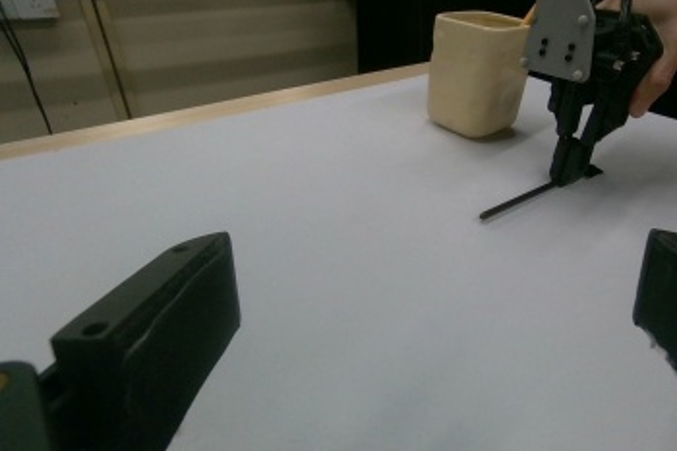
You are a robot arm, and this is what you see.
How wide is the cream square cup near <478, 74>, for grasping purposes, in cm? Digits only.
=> 9.7
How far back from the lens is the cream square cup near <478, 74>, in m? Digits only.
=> 0.397
